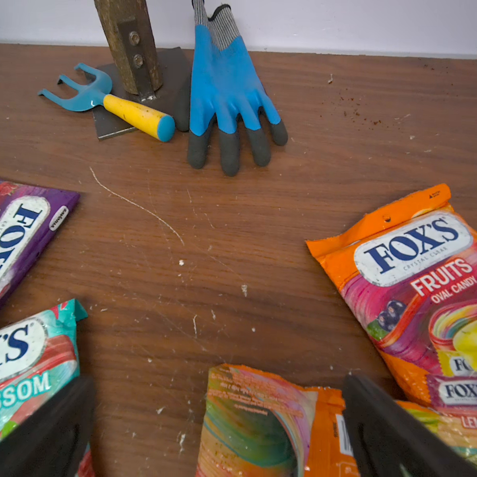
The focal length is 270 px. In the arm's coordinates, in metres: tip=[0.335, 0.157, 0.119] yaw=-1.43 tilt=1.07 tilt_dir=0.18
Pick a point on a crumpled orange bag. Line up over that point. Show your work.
Crumpled orange bag: at (259, 417)
Going straight down, the gripper lands at: (217, 412)
Offset right in the picture ≈ 0.026 m
Offset up in the picture ≈ -0.003 m
Picture right, in the arm's axes = (cos(yaw), sin(yaw)) = (cos(-1.43), sin(-1.43)) = (0.140, -0.990)
Picture up, in the arm's axes = (-sin(yaw), cos(yaw)) = (0.990, 0.140)
Move = offset right · picture right + offset up · picture up = 0.026 · (0.140, -0.990) + (-0.003) · (0.990, 0.140) = (0.001, -0.026) m
Target = tip + move = (0.335, 0.157) + (0.001, -0.026) = (0.336, 0.131) m
Distance to move = √(0.001² + (-0.026)²) = 0.026 m
Lined up already (within 0.02 m)? 0.026 ≥ 0.02, so no
